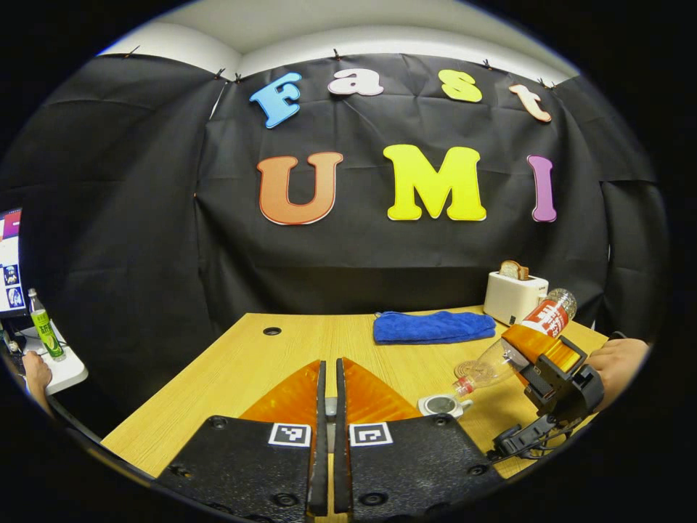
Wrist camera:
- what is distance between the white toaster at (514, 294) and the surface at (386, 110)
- It comes to 32.4 in.
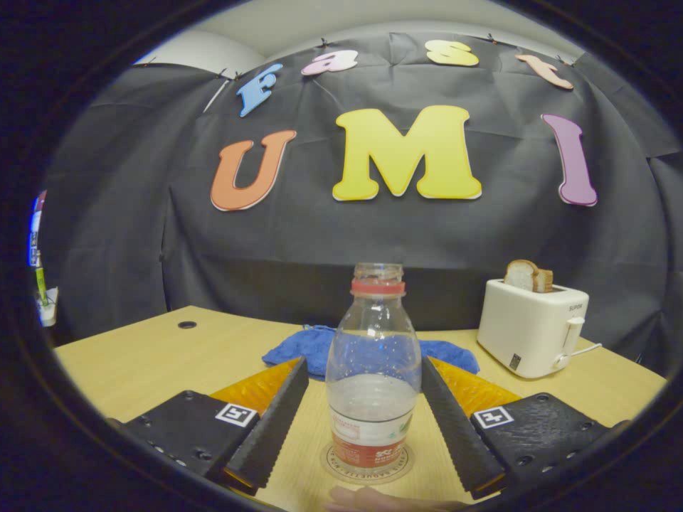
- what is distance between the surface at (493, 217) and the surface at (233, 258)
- It comes to 28.7 in.
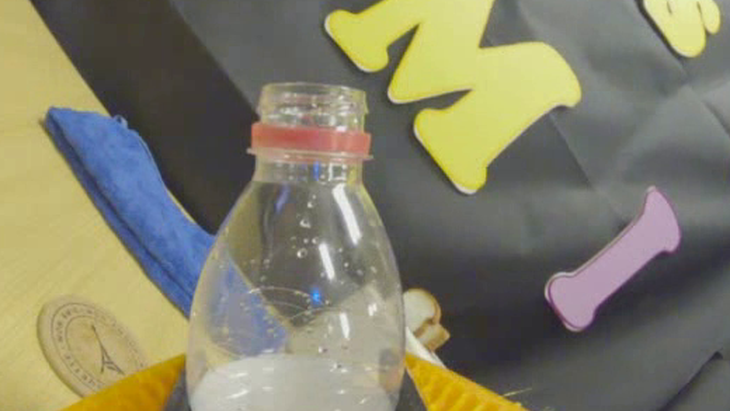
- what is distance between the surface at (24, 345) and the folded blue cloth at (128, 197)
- It comes to 9.1 in.
